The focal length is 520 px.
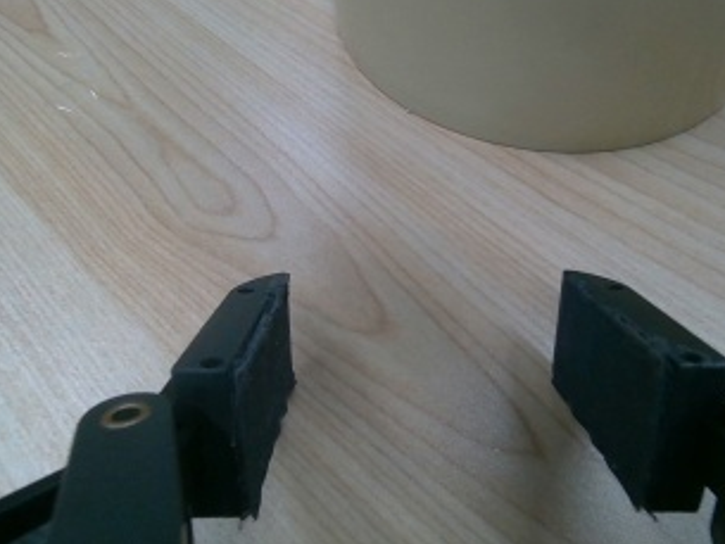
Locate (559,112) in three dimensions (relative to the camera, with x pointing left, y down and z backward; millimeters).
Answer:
(-49, -40, -126)

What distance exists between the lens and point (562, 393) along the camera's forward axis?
99mm

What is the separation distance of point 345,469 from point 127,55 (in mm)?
145

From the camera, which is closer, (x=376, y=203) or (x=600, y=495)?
(x=600, y=495)

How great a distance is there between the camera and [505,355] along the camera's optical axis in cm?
10.9

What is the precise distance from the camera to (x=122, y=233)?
5.10 inches

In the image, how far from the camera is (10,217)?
0.13 meters

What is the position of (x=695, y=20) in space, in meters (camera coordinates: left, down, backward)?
(-0.070, -0.053, -0.105)

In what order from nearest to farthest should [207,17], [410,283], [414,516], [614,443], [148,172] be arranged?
[614,443]
[414,516]
[410,283]
[148,172]
[207,17]

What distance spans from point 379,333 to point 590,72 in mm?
76

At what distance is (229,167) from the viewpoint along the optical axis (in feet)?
0.46

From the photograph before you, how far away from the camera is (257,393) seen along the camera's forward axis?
6.9 centimetres

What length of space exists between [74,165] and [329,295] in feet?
0.27

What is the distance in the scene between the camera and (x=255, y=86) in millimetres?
157

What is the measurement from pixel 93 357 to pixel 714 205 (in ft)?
0.50

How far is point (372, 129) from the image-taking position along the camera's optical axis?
14.6 centimetres

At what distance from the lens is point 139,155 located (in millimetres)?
143

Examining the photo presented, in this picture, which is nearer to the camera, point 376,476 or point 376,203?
point 376,476

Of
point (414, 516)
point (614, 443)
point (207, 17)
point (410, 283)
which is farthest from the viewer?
point (207, 17)

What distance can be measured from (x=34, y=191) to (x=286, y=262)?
72mm

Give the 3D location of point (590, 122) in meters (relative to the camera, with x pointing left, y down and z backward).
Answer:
(-0.058, -0.038, -0.128)

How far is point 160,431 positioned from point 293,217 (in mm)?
80

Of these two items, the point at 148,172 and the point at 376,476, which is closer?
the point at 376,476
